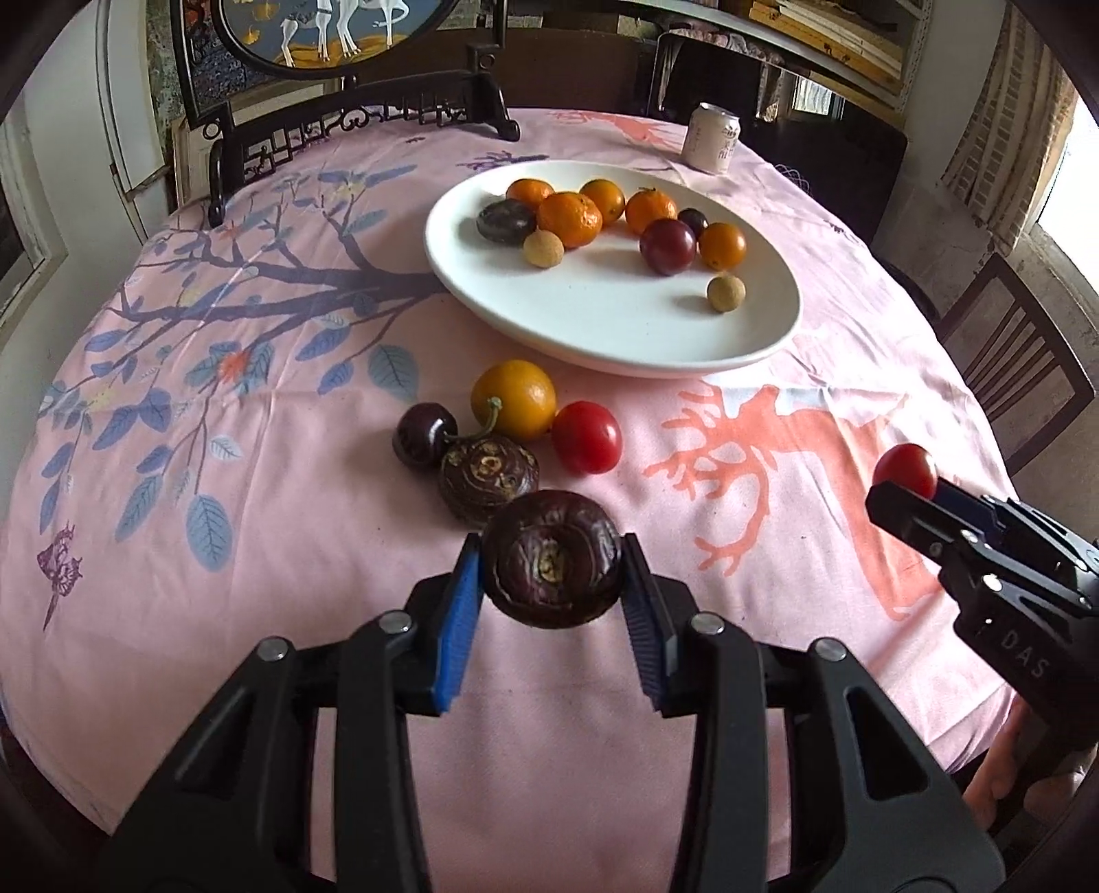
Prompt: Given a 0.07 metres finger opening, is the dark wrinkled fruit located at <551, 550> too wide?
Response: no

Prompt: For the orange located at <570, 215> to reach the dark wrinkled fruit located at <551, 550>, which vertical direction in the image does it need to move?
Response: down

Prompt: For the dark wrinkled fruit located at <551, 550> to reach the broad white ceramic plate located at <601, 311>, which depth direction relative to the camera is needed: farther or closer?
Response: farther

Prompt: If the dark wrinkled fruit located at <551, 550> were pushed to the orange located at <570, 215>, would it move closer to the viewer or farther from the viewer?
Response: farther

